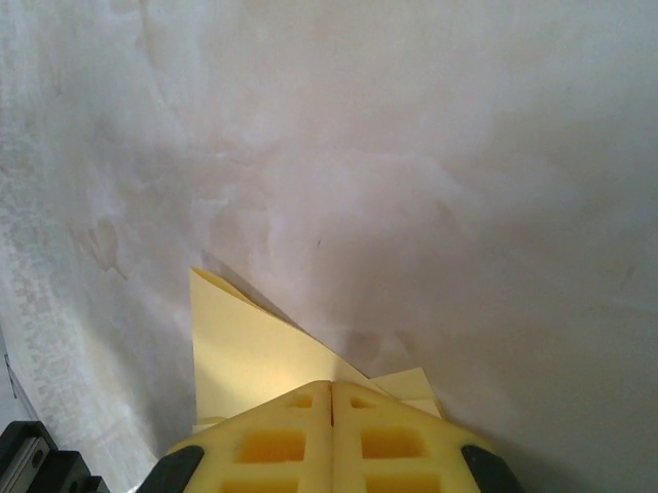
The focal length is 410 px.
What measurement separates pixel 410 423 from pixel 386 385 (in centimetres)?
1.2

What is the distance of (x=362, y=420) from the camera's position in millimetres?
72

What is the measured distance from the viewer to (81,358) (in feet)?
0.89

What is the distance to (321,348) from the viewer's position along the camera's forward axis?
0.09 meters

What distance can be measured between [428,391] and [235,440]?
35 millimetres

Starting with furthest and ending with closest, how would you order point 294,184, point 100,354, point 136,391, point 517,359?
point 100,354 → point 136,391 → point 294,184 → point 517,359

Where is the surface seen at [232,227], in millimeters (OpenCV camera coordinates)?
(-26, -6, 110)

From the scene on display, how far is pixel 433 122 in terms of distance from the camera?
6.4 cm

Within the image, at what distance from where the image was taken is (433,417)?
0.239 feet

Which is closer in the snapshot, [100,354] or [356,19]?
[356,19]

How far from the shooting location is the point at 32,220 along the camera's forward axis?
288 millimetres

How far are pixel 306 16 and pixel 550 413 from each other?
3.17 inches

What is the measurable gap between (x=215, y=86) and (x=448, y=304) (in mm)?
78

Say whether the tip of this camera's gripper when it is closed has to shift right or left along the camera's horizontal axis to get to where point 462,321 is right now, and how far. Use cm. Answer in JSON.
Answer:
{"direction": "right", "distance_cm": 2.2}

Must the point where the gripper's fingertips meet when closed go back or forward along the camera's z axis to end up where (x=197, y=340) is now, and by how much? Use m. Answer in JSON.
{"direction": "forward", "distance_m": 0.043}

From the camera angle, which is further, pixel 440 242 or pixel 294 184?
pixel 294 184

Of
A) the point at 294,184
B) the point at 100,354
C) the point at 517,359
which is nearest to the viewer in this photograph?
the point at 517,359

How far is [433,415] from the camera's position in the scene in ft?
0.24

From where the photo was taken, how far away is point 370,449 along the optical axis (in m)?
0.07

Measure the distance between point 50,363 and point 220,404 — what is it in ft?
1.03

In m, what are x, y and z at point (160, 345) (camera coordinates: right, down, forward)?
(-0.069, 0.039, 0.164)

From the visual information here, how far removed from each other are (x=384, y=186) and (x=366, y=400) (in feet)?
0.14

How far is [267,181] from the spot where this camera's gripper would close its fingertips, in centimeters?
5.4

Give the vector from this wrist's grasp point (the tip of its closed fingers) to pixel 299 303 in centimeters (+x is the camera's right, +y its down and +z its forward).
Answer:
(-0.8, -2.3, 0.3)

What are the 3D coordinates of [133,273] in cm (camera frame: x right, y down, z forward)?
(-8.2, 1.0, 16.9)

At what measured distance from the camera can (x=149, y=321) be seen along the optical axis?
167 millimetres

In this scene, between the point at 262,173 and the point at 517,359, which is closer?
the point at 517,359
